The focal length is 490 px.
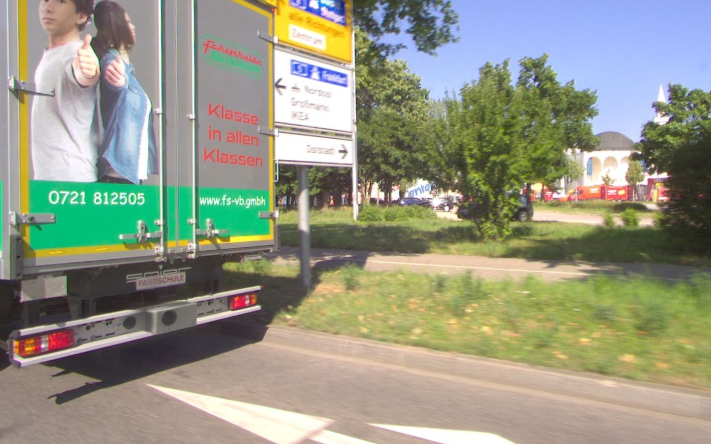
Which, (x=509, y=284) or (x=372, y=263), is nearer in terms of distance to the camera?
(x=509, y=284)

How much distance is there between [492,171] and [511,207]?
4.53 feet

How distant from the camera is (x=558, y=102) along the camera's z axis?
63.2ft

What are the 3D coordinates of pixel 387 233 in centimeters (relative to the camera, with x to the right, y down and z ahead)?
(131, 41, 1902)

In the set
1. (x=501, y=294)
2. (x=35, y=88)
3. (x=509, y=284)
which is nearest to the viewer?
(x=35, y=88)

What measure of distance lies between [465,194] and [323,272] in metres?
7.27

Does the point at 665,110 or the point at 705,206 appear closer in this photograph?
the point at 705,206

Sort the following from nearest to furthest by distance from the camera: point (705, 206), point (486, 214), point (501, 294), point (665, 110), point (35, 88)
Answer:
point (35, 88), point (501, 294), point (705, 206), point (486, 214), point (665, 110)

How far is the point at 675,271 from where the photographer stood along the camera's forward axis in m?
9.27

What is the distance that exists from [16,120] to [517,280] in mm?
7967

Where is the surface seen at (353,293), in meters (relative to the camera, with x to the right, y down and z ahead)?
(-0.01, 1.08, 7.70)

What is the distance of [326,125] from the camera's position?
8.23m

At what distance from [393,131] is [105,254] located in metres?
37.9

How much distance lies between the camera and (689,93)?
2780 cm

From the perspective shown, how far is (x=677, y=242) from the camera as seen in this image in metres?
12.7

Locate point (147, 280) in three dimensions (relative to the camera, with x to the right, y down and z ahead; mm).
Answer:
(-1774, 484, 4365)

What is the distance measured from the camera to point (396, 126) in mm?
40818

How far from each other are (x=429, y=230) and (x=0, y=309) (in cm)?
1581

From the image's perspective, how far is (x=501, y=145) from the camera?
13032 mm

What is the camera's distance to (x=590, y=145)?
20537 millimetres

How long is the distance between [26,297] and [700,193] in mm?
12372

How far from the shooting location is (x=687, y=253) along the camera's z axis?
33.5 ft
